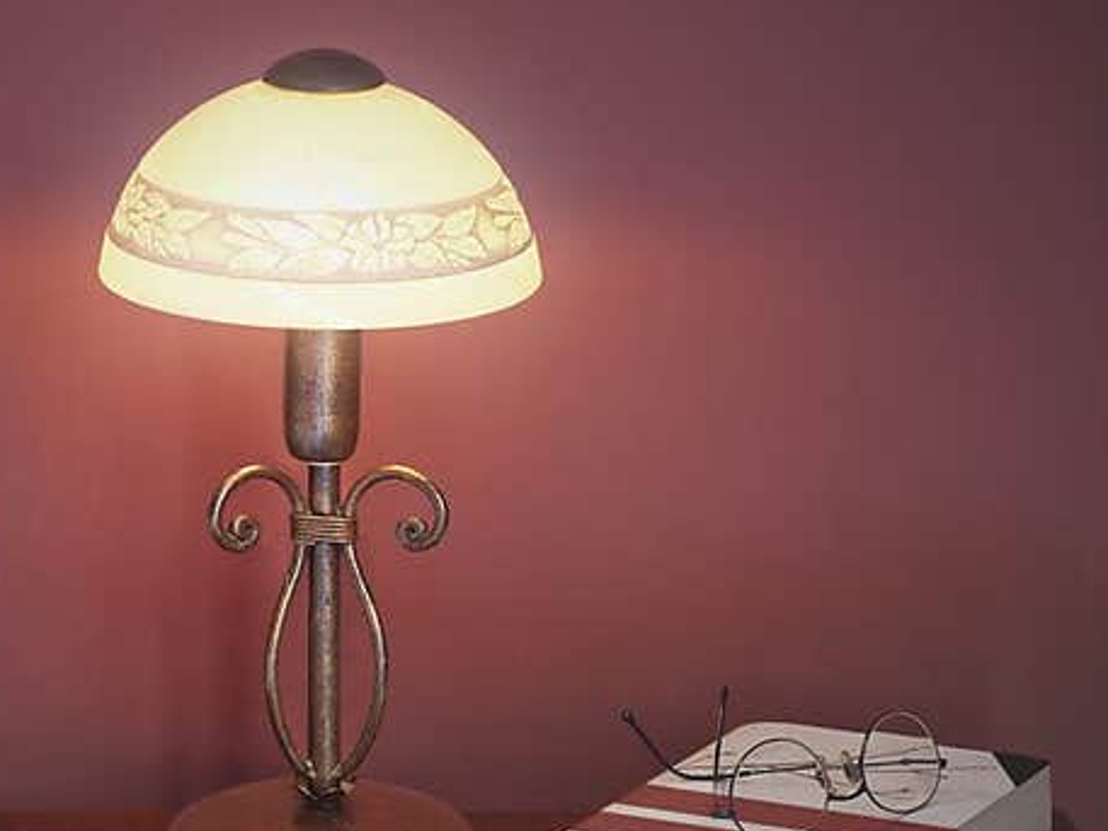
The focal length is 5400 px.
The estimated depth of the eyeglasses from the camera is 2.10 metres.
